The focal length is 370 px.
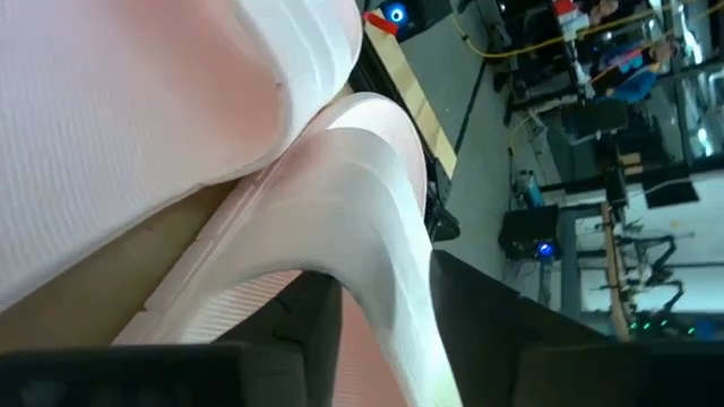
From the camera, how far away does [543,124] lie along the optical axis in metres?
4.350

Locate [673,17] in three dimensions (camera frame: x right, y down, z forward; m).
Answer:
(2.967, -1.747, 3.444)

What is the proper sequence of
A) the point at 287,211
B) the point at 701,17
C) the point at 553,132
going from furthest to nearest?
1. the point at 553,132
2. the point at 701,17
3. the point at 287,211

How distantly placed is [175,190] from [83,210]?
0.076ft

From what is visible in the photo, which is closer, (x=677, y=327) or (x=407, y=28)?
(x=407, y=28)

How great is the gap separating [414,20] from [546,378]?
1.848 meters

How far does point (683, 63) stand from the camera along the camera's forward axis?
3594 millimetres

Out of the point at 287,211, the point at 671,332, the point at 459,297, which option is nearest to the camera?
the point at 459,297

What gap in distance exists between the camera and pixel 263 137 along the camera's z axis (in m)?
0.109

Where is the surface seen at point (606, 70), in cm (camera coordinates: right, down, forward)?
(251.0, -133.8, 369.7)

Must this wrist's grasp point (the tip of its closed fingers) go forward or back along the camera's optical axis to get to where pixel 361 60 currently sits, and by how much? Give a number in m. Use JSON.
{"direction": "forward", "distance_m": 0.389}

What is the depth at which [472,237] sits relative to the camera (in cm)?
293.0

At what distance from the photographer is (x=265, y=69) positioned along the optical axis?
0.326ft

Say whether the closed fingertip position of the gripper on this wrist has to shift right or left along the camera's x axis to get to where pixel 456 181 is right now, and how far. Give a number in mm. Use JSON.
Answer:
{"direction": "right", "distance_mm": 748}

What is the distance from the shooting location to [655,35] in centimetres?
355.2

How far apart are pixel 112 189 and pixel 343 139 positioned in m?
0.073

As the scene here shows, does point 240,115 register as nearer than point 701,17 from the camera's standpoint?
Yes

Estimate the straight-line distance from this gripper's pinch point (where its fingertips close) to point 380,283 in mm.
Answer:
14

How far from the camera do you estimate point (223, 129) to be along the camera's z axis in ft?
0.363

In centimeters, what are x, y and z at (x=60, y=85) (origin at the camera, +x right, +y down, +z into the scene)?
(-7.3, -2.8, 8.8)

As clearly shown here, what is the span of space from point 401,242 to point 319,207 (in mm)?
27

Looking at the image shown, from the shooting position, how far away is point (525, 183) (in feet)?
13.156

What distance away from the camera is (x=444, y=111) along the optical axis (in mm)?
2969

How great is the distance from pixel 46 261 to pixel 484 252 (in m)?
3.222

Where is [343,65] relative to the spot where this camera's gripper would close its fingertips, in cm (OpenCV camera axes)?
(-1.7, -7.2, 3.5)

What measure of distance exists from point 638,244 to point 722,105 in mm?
1810
